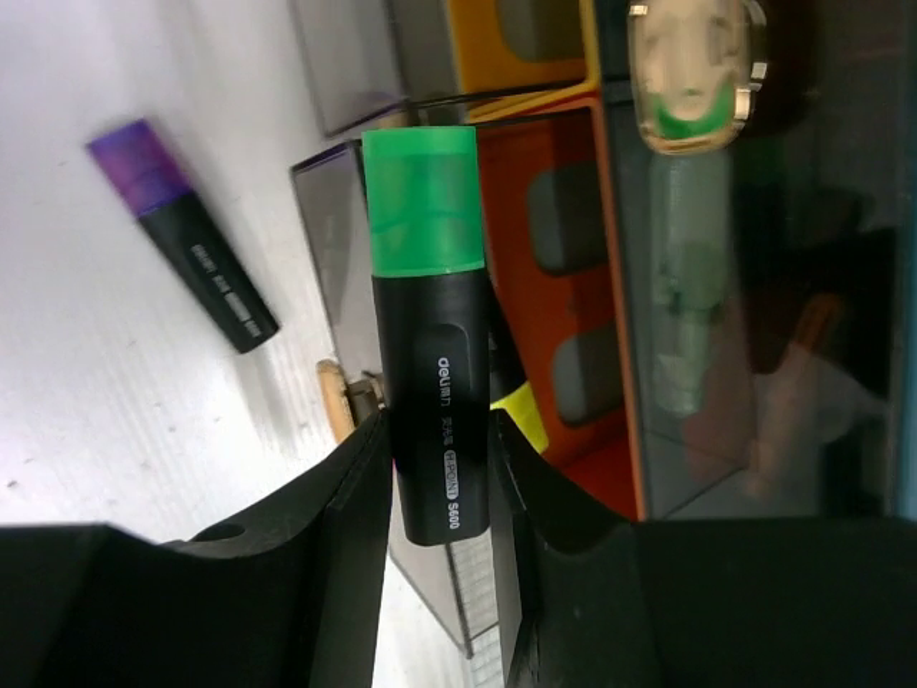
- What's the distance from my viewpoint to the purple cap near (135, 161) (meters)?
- 0.22 m
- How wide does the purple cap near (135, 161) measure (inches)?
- 1 in
